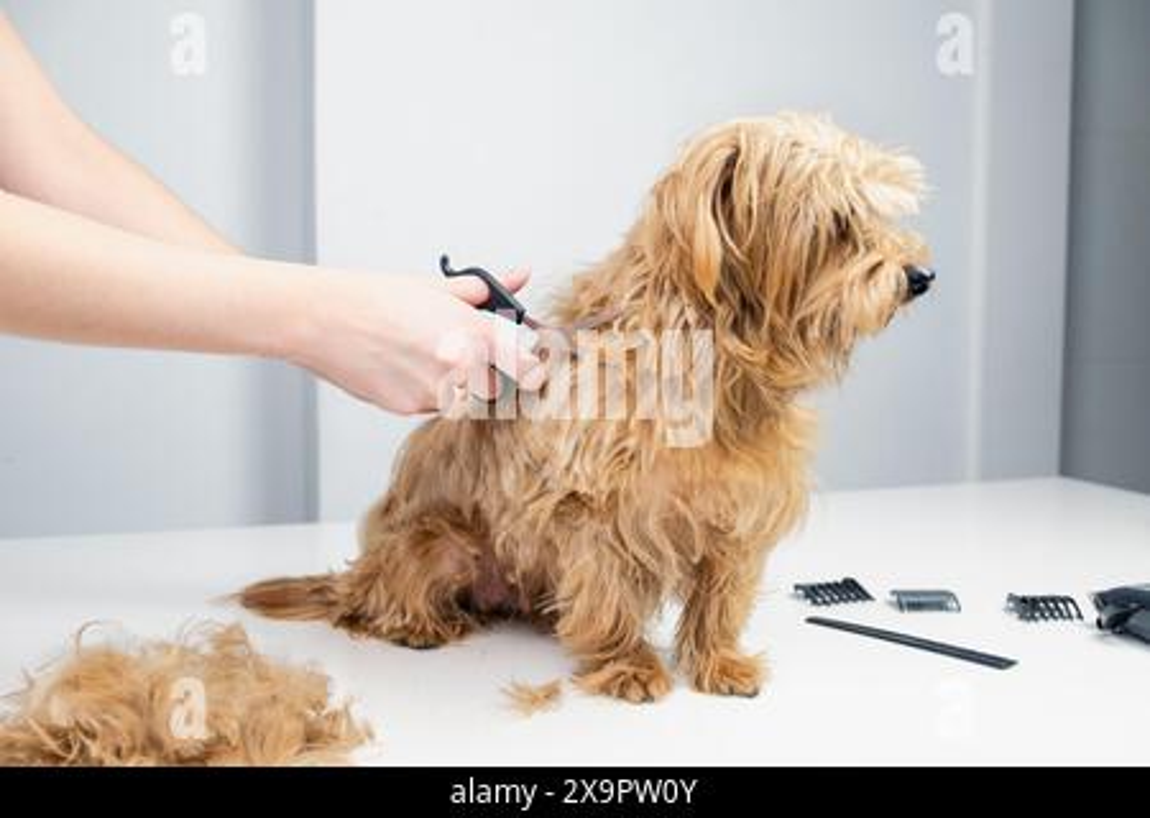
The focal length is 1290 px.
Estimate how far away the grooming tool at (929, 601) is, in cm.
130.8
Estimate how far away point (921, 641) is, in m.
1.18
